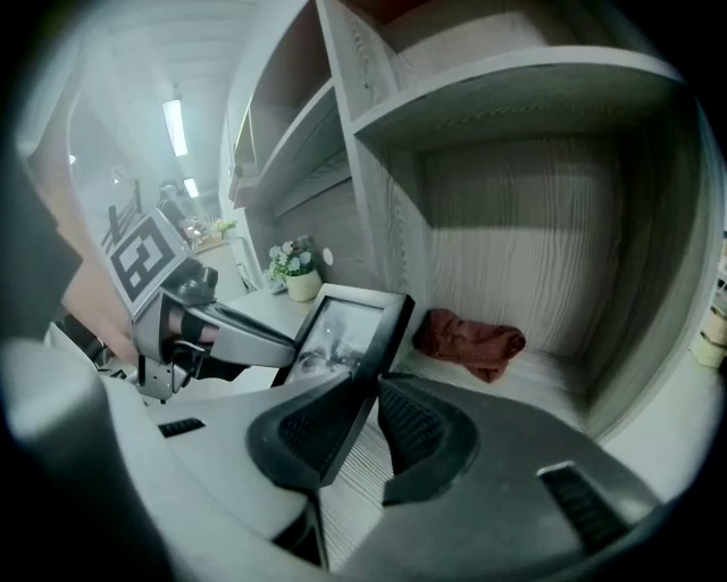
### From the viewpoint of this shot, is the red cloth under 30 cm away?
Yes

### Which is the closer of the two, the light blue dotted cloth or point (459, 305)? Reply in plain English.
I can't see the light blue dotted cloth here.

